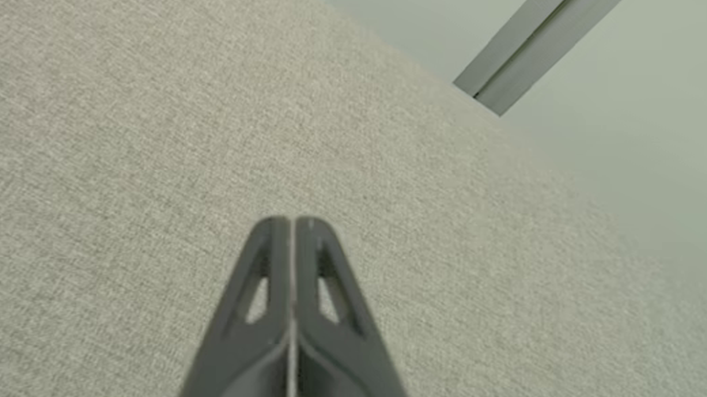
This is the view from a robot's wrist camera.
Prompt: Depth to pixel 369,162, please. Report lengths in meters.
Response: The depth is 0.320 meters.

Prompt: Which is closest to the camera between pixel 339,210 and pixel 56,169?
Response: Looks like pixel 56,169.

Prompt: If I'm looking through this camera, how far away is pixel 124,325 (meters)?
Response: 0.190 meters, roughly.

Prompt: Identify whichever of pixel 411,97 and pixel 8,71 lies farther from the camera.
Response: Pixel 411,97, it's more distant.

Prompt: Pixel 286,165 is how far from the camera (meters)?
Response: Estimated at 0.281 meters.

